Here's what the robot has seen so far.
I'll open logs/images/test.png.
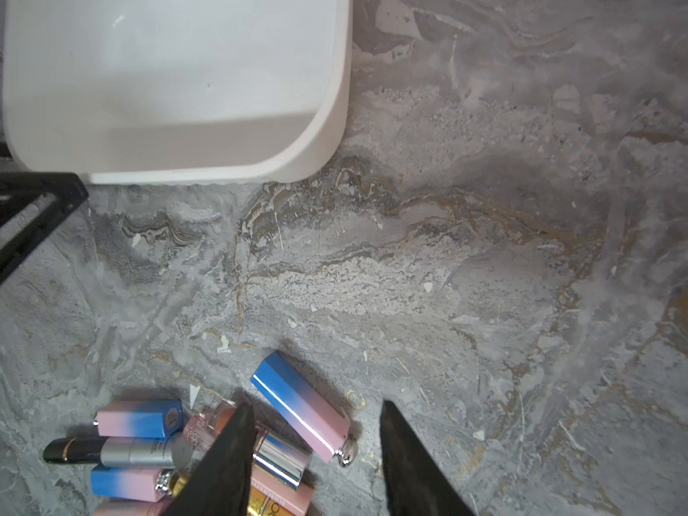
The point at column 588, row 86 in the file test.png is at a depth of 0.170 m.
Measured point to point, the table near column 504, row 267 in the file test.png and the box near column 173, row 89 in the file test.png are 0.273 m apart.
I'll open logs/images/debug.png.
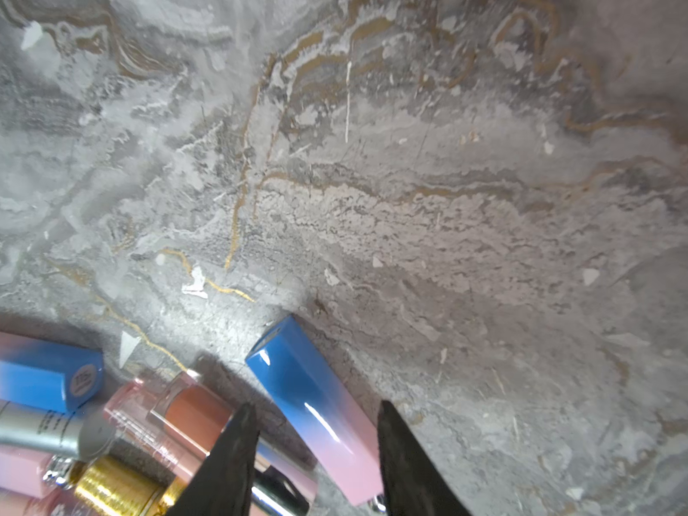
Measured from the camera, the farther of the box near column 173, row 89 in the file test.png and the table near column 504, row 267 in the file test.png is the box.
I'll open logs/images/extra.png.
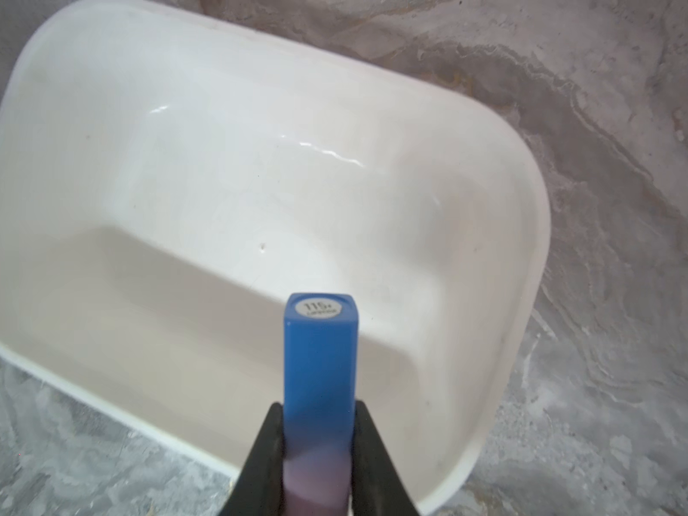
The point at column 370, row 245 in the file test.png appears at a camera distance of 0.196 m.
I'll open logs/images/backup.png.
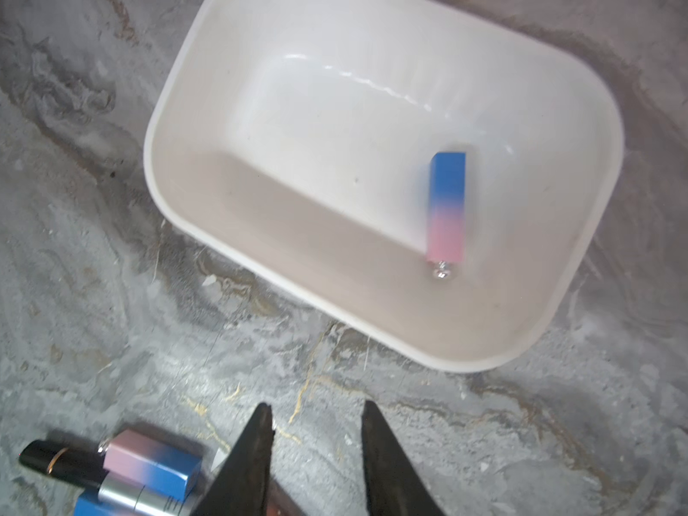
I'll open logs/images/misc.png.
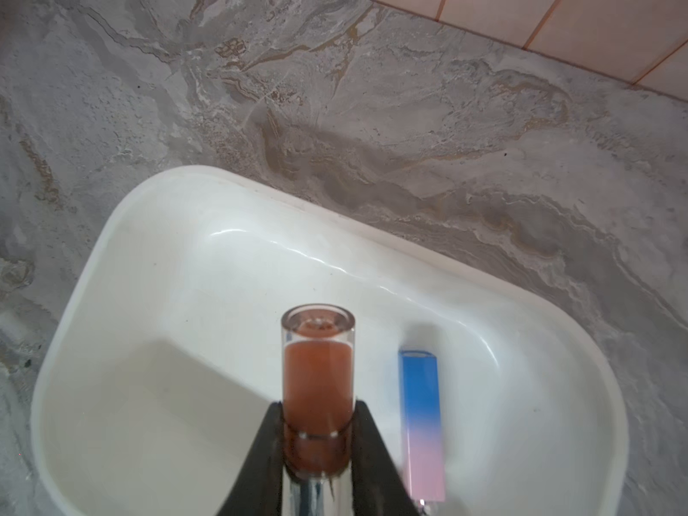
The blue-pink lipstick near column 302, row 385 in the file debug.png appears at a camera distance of 0.107 m.
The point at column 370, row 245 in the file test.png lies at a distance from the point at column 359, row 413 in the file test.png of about 0.107 m.
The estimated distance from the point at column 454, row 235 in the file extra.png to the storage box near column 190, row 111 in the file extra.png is 0.185 m.
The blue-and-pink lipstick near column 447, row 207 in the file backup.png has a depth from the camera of 0.200 m.
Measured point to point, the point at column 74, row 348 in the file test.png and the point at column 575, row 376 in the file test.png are 0.396 m apart.
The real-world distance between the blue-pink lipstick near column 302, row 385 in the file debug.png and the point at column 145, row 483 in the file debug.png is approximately 0.111 m.
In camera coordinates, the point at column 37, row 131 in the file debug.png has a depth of 0.116 m.
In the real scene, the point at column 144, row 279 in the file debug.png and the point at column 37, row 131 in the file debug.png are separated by 0.077 m, point to point.
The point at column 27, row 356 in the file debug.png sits 0.120 m from the camera.
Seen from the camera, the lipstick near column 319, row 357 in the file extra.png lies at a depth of 0.073 m.
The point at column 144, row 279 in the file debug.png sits 0.125 m from the camera.
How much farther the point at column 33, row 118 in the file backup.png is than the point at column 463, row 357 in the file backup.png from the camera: 0.086 m.
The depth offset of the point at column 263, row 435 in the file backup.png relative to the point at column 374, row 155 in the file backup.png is -0.146 m.
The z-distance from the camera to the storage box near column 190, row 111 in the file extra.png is 0.182 m.
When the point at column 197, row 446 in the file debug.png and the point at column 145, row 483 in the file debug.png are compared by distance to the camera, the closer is the point at column 197, row 446 in the file debug.png.
